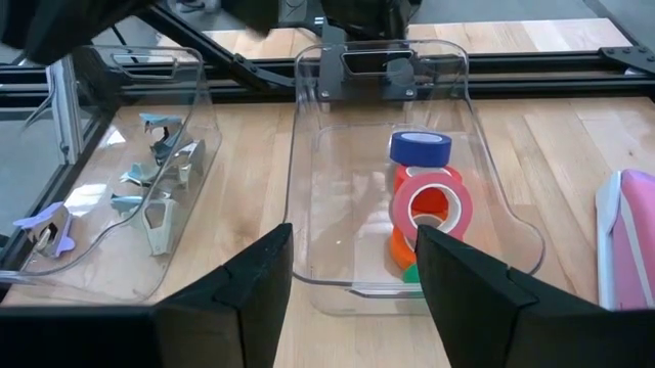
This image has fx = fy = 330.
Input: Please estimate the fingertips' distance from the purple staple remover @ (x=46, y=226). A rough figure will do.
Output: ~355 millimeters
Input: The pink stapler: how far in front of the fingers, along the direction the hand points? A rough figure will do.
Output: ~172 millimeters
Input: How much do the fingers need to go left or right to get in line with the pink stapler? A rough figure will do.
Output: right by 254 millimeters
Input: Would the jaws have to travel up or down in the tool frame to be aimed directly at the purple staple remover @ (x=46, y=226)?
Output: down
